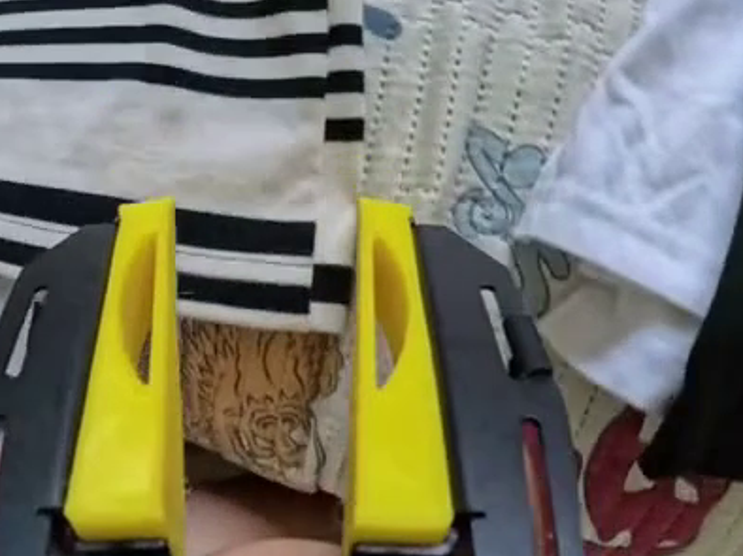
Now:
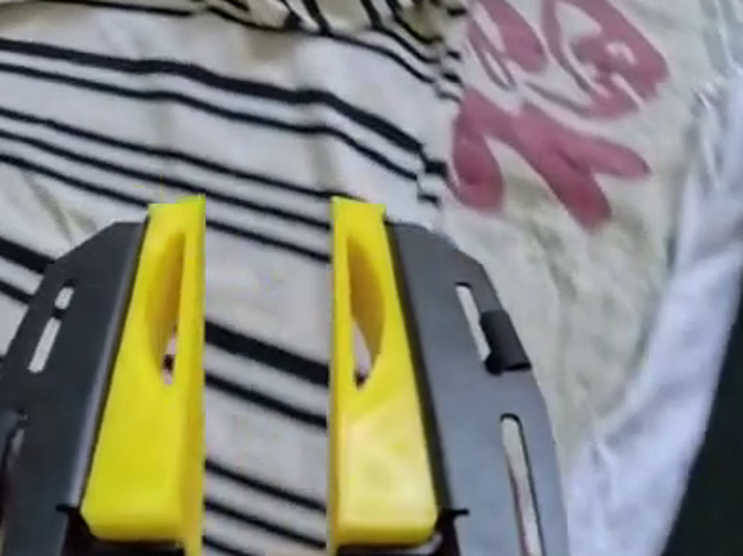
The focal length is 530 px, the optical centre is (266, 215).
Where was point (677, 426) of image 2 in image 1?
[726, 55]
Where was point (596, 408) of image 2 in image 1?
[607, 47]
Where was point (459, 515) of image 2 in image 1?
on the gripper
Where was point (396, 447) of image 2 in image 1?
moved
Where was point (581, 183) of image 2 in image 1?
out of view
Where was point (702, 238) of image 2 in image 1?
out of view
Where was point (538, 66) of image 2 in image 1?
out of view
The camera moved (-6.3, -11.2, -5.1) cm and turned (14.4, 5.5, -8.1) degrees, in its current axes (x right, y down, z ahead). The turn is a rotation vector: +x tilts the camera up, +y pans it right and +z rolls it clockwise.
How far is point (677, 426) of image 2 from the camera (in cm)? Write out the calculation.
Match in image 1: (726, 55)
Lens distortion: too large to triangulate
Depth ≈ 22.7 cm
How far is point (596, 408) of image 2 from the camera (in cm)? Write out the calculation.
Match in image 1: (607, 47)
Lens distortion: too large to triangulate
Depth ≈ 26.5 cm
